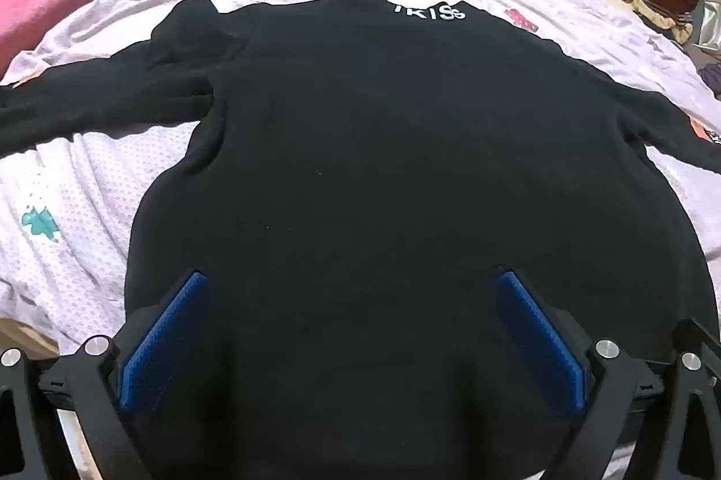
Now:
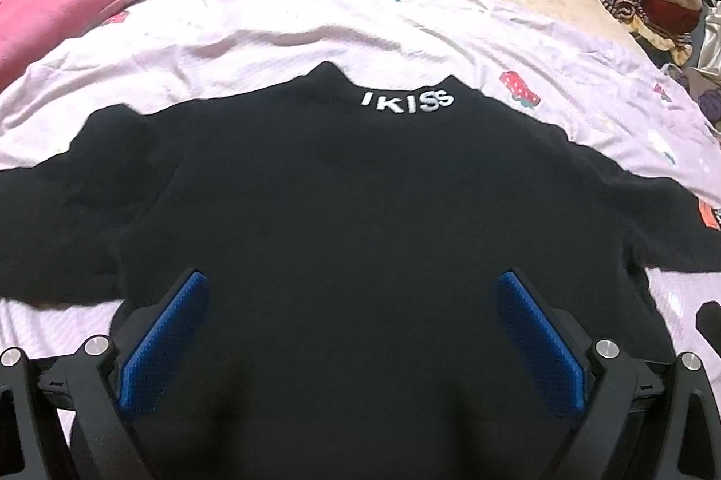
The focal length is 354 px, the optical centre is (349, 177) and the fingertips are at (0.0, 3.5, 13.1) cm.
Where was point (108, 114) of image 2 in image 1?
[194, 3]
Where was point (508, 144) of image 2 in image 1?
[512, 44]
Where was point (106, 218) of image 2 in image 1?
[193, 64]
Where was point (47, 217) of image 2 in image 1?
[128, 78]
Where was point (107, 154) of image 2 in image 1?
[196, 26]
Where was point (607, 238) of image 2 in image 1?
[603, 116]
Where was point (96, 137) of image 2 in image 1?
[184, 17]
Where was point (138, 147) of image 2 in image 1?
[221, 25]
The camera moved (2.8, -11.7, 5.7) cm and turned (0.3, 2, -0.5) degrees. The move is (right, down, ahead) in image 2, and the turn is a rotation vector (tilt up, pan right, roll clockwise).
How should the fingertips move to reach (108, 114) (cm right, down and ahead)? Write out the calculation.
Same point in image 1: (194, 3)
Lens distortion: too large to triangulate
Depth by eye ≈ 21.9 cm
Right of the camera ≈ -18.3 cm
Down from the camera ≈ -4.7 cm
Offset = (right, down, depth) - fingertips = (-18.3, -4.7, 21.9) - (0.0, 3.5, 13.1) = (-18.3, -8.2, 8.8) cm
Is that point where the fingertips would close? no
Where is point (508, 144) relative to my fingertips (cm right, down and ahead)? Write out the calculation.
Same point in image 1: (512, 44)
Lens distortion: too large to triangulate
Depth by eye ≈ 29.5 cm
Right of the camera ≈ 14.3 cm
Down from the camera ≈ -2.9 cm
Offset = (right, down, depth) - fingertips = (14.3, -2.9, 29.5) - (0.0, 3.5, 13.1) = (14.3, -6.4, 16.4) cm
Is that point where the fingertips would close? no
